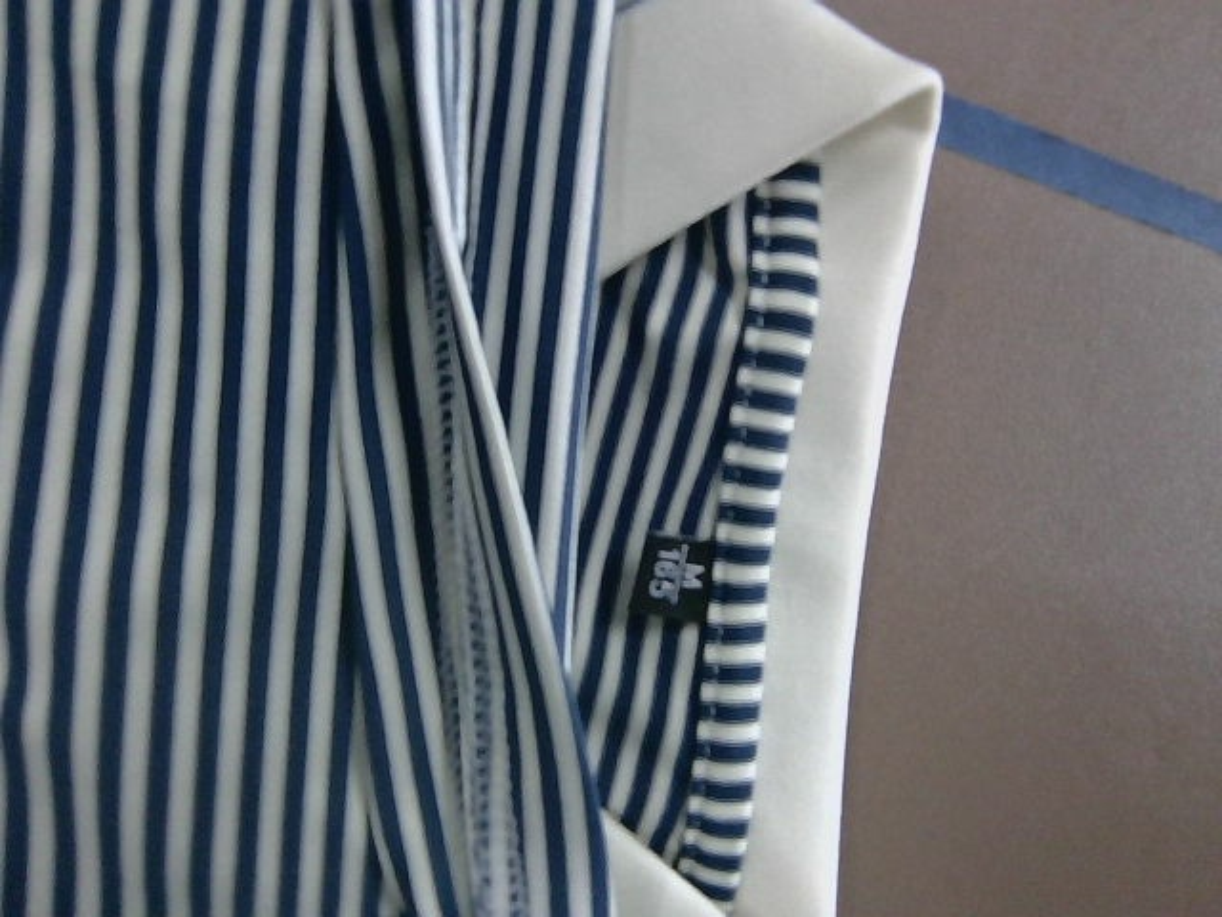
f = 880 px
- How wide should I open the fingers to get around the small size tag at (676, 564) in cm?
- 1.3 cm
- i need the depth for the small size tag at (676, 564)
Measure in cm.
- 14.9 cm
